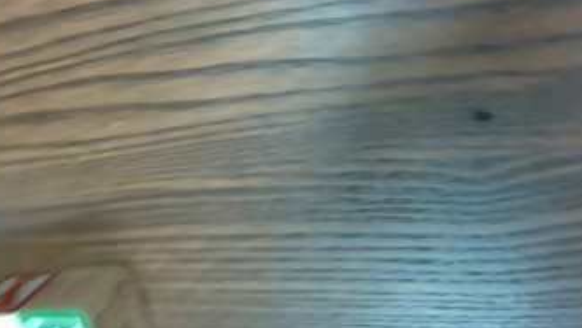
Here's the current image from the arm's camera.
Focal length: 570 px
> If I'm looking through this camera, how far away is the surface at (195, 199), in cm? Leave out the unit.
18.3
> How far off is the surface at (284, 20) from the surface at (281, 178), in cm? Leave out the unit.
4.6
> Give the 3D distance separating the surface at (272, 21) and the surface at (191, 53). Report lengths in cm. Leave out the unit.
2.6
> How far is the surface at (212, 65) to the surface at (195, 199), in cm? Leave out the unit.
4.4
